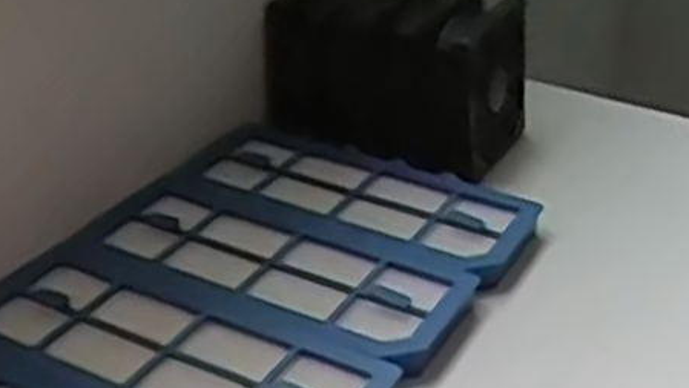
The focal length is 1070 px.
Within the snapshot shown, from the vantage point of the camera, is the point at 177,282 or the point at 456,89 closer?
the point at 177,282

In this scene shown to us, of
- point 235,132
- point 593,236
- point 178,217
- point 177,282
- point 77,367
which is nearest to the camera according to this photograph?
point 77,367

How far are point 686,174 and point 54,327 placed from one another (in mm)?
513

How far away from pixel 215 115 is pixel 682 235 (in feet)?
1.379

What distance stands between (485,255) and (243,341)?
0.145 meters

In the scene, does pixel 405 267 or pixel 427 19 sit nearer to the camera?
pixel 405 267

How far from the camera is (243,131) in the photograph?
707 millimetres

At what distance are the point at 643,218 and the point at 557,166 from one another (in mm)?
84

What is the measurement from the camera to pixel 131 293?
546 millimetres

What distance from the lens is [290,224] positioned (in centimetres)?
60.9

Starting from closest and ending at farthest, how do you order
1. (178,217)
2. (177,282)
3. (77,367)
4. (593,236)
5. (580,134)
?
(77,367) → (177,282) → (178,217) → (580,134) → (593,236)

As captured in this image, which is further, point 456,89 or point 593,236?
point 593,236

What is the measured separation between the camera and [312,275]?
0.569 metres

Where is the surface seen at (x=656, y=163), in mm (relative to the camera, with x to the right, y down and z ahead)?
(239, -24, 825)

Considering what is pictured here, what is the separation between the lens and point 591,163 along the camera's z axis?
34.29 inches

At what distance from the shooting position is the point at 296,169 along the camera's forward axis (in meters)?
0.671

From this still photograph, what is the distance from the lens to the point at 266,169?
2.179ft

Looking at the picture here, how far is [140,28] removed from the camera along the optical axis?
684mm

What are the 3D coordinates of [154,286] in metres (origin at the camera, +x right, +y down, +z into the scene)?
(-0.098, 0.048, 0.551)

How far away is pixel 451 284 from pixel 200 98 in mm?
239

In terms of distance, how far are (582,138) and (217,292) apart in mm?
408

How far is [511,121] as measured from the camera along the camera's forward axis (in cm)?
73.2

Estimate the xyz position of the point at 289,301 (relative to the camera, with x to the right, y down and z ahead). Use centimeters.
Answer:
(-2.9, 5.7, 56.3)
